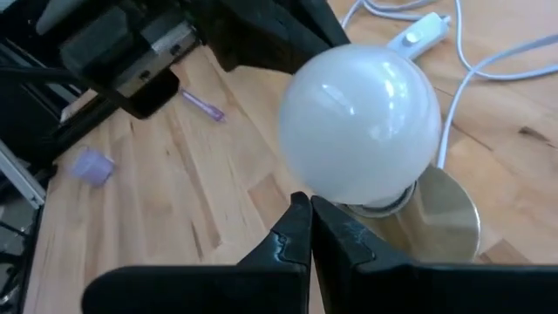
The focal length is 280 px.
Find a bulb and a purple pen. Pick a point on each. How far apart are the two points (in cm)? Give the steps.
Bulb: pixel (359, 114), depth ~ 10.0 cm
Purple pen: pixel (210, 109), depth ~ 38.0 cm
Gap across the image ~ 13.6 cm
Depth gap = 38.0 - 10.0 = 28.0 cm
Distance = sqrt(gap across the image**2 + depth gap**2) = sqrt(13.6**2 + 28.0**2) = 31.1 cm
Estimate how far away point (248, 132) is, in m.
0.330
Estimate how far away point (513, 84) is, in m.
0.221
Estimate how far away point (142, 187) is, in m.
0.365
